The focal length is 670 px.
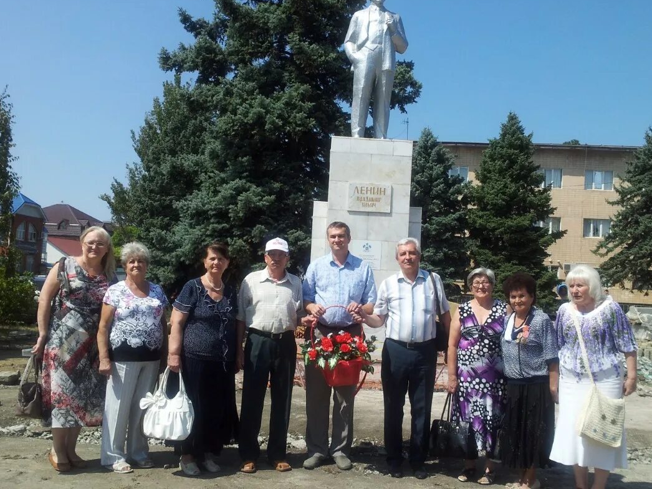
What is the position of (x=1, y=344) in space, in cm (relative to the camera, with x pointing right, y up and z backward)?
(-637, -197, -1331)

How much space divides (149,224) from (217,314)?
16.6 m

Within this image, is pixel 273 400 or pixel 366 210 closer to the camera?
pixel 273 400

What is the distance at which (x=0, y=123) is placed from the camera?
14014 millimetres

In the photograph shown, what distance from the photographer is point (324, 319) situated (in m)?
4.88

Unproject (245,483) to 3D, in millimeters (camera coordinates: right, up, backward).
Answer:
(-537, -1593, -4474)

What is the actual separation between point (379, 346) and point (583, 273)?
18.6 ft

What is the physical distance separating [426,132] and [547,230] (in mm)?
5883

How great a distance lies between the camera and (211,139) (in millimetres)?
17093

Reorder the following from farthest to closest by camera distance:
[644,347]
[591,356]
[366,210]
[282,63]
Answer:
1. [282,63]
2. [644,347]
3. [366,210]
4. [591,356]

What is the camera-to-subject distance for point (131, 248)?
186 inches

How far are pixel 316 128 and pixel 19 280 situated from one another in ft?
28.6

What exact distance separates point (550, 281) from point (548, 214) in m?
2.65

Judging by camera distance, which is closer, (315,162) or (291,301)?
(291,301)

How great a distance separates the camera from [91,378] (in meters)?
4.71

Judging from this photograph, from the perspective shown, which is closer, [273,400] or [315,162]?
[273,400]

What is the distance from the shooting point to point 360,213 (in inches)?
399

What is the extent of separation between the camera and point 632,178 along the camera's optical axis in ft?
98.8

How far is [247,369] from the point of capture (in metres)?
4.78

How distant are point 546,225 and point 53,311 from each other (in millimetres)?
31574

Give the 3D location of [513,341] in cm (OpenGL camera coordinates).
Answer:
(125, -64, -438)

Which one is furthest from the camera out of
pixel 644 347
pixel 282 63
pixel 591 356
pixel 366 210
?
pixel 282 63

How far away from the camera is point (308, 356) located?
4.72m
